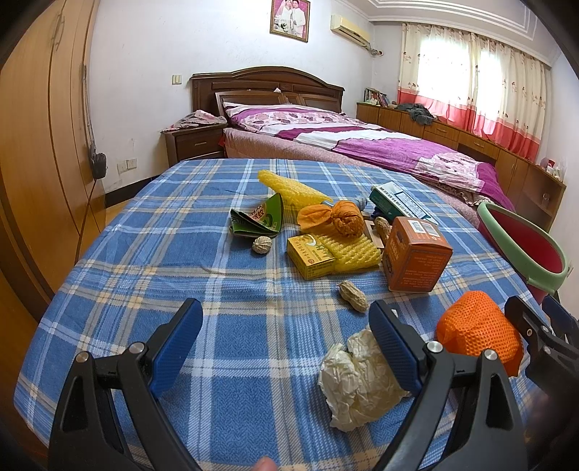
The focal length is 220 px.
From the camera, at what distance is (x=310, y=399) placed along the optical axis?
0.331 feet

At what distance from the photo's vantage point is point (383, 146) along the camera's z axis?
92.2 cm

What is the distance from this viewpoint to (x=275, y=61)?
6.003ft

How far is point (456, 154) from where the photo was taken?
1.347m

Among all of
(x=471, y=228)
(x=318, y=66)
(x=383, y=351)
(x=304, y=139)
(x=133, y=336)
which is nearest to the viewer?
(x=383, y=351)

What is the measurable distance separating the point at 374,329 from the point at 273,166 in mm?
385

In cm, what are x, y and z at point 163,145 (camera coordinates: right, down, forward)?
(-106.5, -81.2, 158.5)

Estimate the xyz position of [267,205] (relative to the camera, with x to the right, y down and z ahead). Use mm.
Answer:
(-22, -39, 253)

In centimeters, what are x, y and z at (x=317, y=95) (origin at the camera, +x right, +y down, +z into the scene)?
(38.7, -180.6, 235.2)

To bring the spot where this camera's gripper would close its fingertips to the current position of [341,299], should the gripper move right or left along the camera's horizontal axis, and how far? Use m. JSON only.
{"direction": "right", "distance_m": 0.043}

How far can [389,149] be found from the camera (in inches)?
34.67

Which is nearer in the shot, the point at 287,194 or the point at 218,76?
the point at 287,194

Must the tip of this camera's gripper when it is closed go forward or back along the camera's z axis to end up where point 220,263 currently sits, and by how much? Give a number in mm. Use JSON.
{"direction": "forward", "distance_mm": 60}

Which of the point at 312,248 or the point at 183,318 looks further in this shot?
the point at 312,248

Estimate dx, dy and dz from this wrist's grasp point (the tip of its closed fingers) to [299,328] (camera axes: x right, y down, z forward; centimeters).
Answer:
(0.9, 2.5, 1.1)

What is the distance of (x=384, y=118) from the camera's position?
276.6 centimetres

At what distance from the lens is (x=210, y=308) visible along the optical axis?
0.152 metres

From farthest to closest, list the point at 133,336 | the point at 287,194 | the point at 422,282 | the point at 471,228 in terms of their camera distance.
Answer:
the point at 471,228
the point at 287,194
the point at 422,282
the point at 133,336

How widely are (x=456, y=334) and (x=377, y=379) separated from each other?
7.1 centimetres

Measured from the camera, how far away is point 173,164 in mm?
1552

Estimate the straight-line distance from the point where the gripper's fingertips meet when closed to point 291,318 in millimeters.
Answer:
28

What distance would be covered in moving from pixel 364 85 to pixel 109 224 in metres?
3.995

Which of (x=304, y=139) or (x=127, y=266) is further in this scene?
(x=304, y=139)

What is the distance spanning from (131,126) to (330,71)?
251.2cm

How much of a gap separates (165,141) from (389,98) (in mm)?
3366

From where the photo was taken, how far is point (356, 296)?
15.4 centimetres

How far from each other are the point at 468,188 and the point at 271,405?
88.8cm
